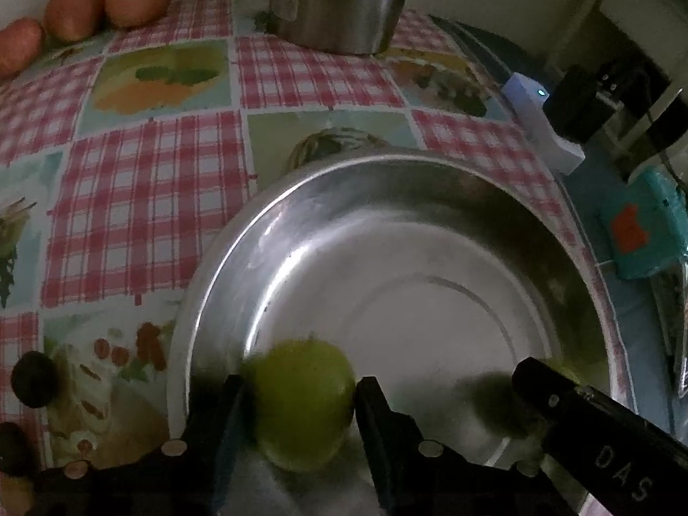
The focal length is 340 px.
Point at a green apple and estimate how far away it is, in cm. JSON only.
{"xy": [301, 414], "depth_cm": 10.2}
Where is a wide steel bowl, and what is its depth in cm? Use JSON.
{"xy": [402, 162], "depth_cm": 15.8}
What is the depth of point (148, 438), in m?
0.131
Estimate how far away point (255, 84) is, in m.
0.212
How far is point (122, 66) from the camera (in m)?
0.213
